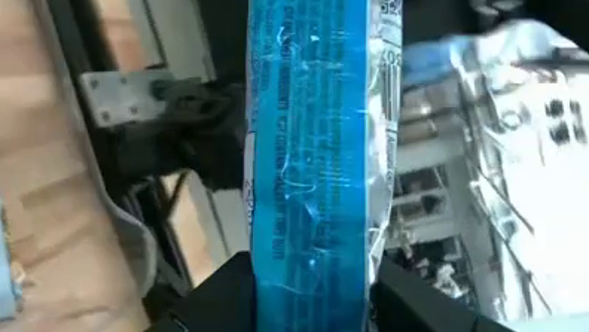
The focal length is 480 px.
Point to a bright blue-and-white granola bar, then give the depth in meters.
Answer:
[305,127], 0.097 meters

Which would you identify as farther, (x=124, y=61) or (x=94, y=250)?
(x=124, y=61)

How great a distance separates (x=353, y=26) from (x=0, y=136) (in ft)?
1.08

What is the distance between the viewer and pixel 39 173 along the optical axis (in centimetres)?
36.6

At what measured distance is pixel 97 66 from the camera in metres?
0.46

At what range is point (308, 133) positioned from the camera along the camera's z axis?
0.316ft

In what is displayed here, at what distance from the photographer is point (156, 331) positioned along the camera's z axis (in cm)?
6.8

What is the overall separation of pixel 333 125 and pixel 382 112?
1.1cm

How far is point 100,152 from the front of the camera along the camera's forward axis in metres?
0.43

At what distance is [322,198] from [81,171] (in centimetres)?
37.6

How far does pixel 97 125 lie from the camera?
42.9cm

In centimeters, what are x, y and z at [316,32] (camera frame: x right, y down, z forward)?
(0.4, -2.6, 9.7)

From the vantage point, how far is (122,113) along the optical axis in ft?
1.46

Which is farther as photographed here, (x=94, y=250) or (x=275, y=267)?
(x=94, y=250)

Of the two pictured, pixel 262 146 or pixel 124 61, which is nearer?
pixel 262 146

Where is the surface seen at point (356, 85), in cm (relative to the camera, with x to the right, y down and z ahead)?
(1.2, -1.6, 9.7)

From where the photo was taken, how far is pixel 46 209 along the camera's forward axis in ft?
1.19

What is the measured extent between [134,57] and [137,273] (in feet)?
0.82
